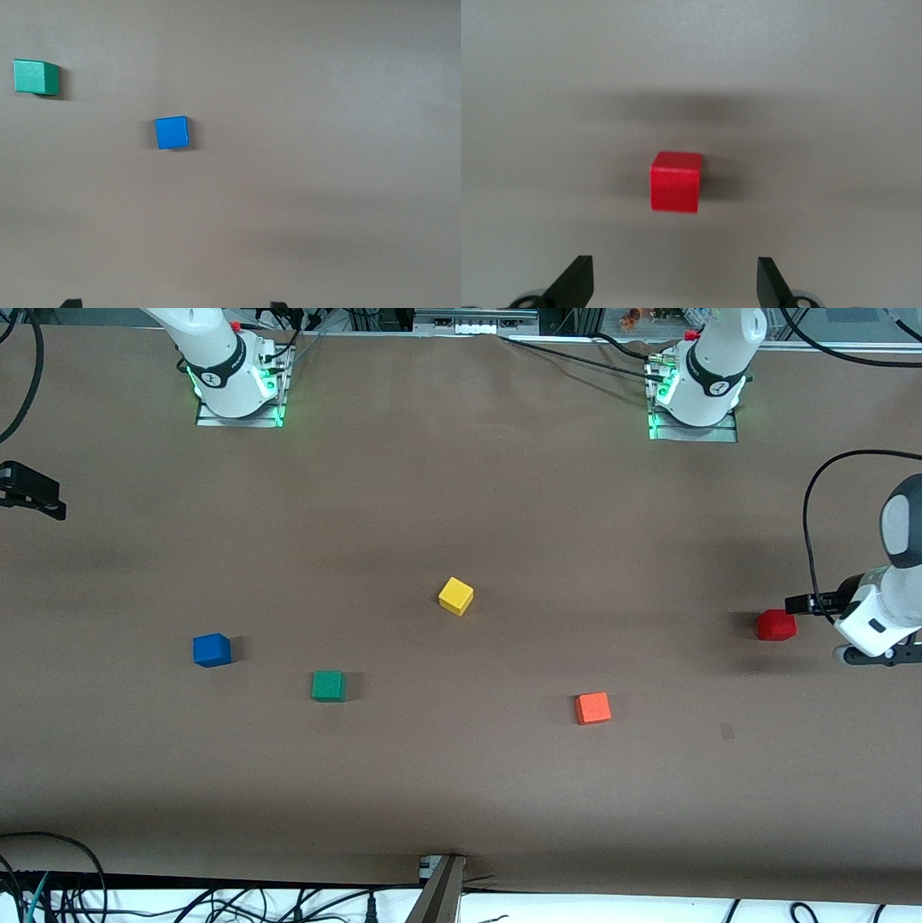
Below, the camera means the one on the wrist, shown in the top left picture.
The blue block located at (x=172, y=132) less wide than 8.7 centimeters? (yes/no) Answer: yes
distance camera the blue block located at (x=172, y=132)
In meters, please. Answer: 0.521 meters
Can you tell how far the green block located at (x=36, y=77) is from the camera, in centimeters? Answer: 49.7 centimeters
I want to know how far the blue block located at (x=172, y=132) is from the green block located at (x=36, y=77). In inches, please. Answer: 9.1 inches
